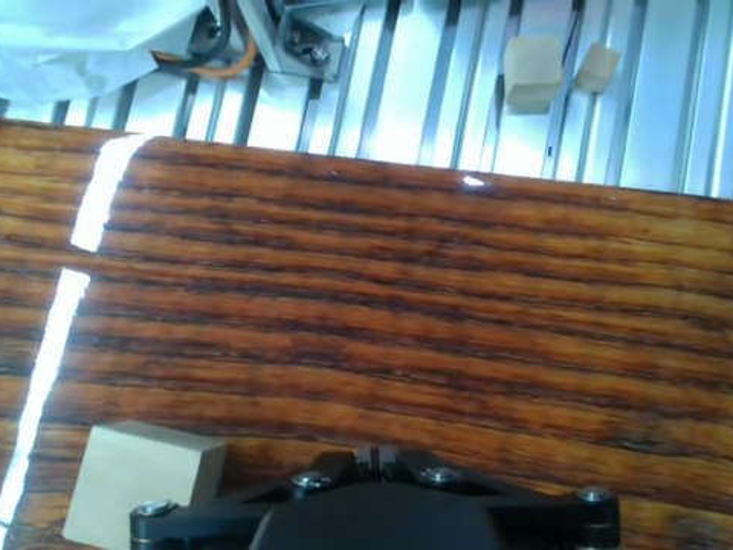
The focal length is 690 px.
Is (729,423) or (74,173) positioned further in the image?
(74,173)

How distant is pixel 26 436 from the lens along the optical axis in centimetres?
42.7

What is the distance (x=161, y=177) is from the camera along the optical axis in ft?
1.464

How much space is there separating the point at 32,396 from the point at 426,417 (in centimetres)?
24.1

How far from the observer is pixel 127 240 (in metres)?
0.442

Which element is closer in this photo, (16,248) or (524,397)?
(524,397)

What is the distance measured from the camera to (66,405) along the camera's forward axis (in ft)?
1.406

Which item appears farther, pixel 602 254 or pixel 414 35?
pixel 414 35

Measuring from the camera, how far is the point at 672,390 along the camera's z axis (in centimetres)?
41.1

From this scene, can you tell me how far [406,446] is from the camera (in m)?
0.414

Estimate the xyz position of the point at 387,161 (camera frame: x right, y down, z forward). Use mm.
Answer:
(13, -73, 442)

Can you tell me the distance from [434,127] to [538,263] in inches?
4.31

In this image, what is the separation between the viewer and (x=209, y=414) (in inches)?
16.68

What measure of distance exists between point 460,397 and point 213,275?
17.1 cm

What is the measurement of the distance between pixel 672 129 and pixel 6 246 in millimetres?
428

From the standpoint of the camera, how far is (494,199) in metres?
0.433

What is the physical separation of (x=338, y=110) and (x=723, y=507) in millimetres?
336

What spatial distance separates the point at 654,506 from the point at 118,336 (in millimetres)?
338

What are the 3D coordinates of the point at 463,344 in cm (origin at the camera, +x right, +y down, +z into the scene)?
(6.0, 4.3, 42.2)

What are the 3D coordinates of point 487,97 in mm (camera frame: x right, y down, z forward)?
(79, -115, 444)

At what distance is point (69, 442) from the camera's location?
426 mm
